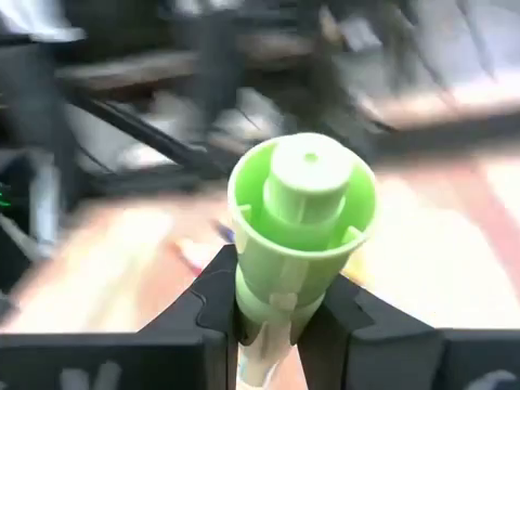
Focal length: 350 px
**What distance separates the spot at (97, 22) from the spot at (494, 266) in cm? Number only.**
32.4

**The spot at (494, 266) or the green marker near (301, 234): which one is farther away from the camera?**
spot at (494, 266)

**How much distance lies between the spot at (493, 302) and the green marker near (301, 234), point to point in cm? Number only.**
28.3

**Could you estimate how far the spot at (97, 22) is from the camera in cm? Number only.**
15.7

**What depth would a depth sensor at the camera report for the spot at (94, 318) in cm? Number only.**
33.7

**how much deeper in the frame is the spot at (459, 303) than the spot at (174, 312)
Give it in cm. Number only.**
21.0

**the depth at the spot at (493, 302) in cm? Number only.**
27.0

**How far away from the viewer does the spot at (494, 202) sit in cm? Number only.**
34.8

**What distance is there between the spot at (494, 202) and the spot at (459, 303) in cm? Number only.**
12.7

